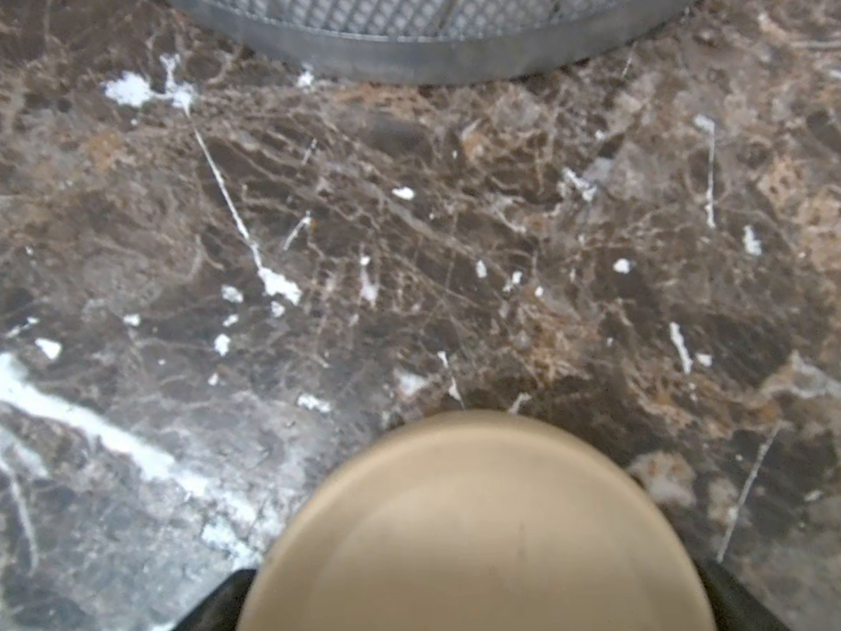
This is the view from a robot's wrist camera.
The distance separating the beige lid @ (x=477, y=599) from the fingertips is 0.02 metres.
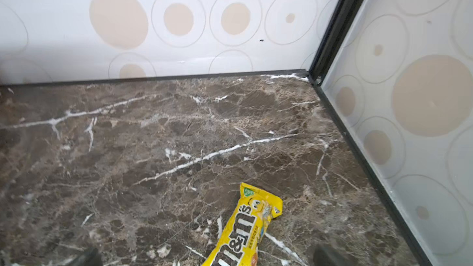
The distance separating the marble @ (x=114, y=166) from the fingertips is 0.28 metres.
